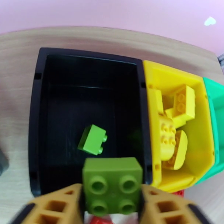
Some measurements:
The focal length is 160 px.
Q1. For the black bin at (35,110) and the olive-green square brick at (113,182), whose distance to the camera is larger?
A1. the black bin

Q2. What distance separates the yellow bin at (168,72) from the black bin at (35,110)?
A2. about 16.3 cm

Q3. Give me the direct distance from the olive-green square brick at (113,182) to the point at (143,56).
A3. about 25.9 cm

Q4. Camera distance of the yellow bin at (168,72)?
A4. about 18.8 cm

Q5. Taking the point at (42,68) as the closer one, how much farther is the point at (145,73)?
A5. about 4.0 cm

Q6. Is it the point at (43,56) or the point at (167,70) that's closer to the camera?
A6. the point at (43,56)

